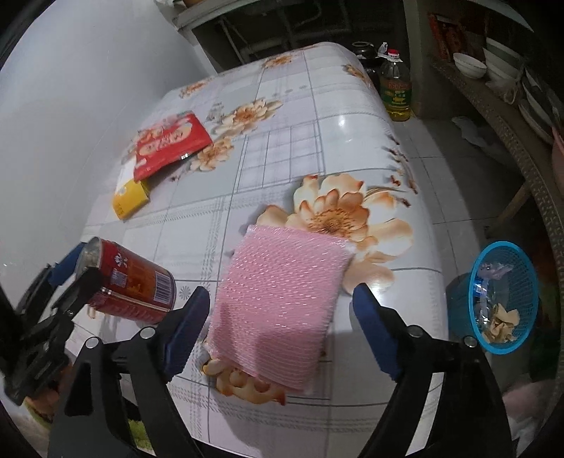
How far away from the viewer does the spot at pixel x=358, y=204 sit? In cm, please. Number only. Answer: 17.1
camera to the spot at pixel x=176, y=308 distance pls
In cm, please. Number only. Answer: 18.6
What's nearer the camera in this picture, the spot at pixel x=426, y=134 or the spot at pixel x=240, y=397? Answer: spot at pixel x=240, y=397
The spot at pixel x=144, y=315 is less than 30 cm from camera, true? (yes/no) Answer: yes
Distance of the spot at pixel x=144, y=315 relative to the spot at pixel x=240, y=397? In cm, please. Number only. Answer: 10.9
Work out whether the spot at pixel x=186, y=136 or the spot at pixel x=174, y=203 is the more distant one. Answer: spot at pixel x=186, y=136
For the log: distance between the spot at pixel x=426, y=134 and the spot at pixel x=358, y=204? In cm, please. Number only. Answer: 91.3
Not the pixel distance, the real one: how far is the spot at pixel x=176, y=308 from the spot at pixel x=186, y=136? In cm, please. Number only. Answer: 26.4
